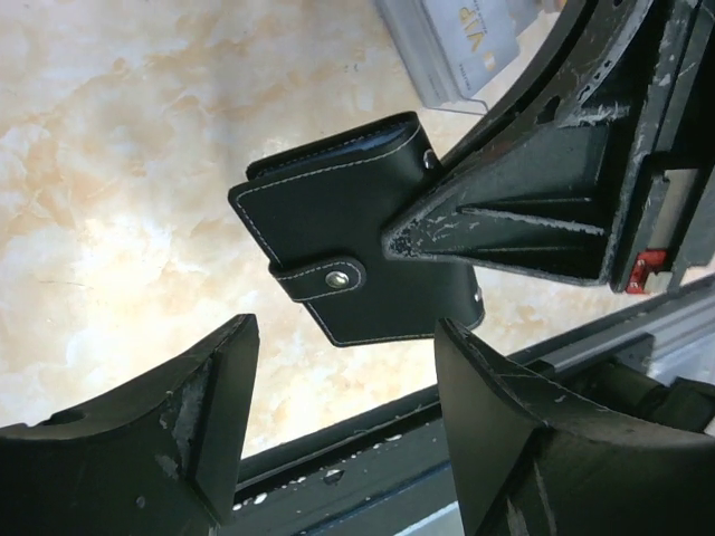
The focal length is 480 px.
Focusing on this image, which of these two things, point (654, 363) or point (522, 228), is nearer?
point (522, 228)

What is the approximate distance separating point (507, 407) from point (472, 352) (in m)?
0.031

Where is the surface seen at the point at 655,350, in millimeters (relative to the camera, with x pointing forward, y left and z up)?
(631, -385, -106)

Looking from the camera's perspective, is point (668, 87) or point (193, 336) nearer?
point (668, 87)

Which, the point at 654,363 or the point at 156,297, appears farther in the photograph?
the point at 654,363

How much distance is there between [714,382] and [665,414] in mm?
393

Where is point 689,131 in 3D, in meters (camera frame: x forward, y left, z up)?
(0.135, -0.092, 0.038)

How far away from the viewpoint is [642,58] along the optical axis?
12.4 cm

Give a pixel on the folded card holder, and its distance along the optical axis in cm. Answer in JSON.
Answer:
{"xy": [342, 240], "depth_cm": 19.3}

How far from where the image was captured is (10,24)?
20.8cm

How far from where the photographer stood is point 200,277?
291 millimetres

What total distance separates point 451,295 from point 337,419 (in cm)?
22.1

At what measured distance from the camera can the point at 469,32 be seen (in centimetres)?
29.7

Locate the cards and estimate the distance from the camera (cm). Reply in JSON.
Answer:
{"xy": [470, 34], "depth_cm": 29.8}

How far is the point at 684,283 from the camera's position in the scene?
2.096 feet

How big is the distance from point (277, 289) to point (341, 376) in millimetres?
97

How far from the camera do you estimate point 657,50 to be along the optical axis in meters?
0.118

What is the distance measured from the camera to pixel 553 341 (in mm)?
512

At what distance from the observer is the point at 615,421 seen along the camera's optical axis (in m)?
0.077
